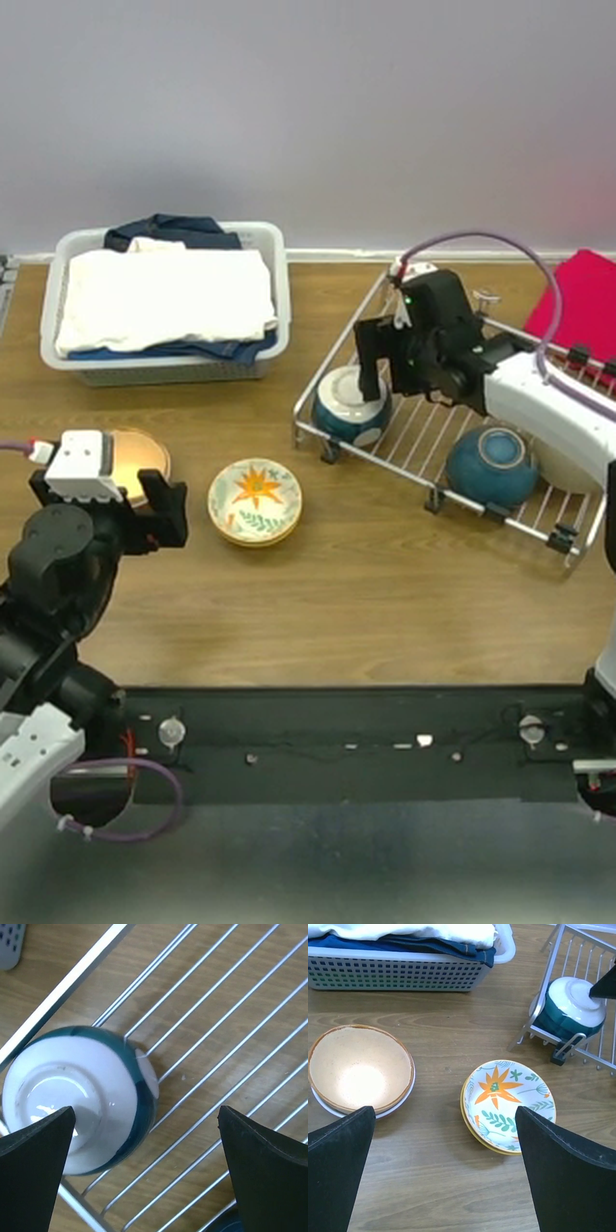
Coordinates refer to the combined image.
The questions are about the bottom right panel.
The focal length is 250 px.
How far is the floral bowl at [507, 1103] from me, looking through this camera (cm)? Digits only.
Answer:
35.8
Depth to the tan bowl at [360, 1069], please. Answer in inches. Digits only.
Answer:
12.7
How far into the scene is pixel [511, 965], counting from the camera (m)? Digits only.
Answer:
0.523
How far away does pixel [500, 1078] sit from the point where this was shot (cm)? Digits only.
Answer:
35.1
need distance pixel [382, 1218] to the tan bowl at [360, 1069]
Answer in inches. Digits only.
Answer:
7.2
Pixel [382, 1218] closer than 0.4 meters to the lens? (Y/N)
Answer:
Y
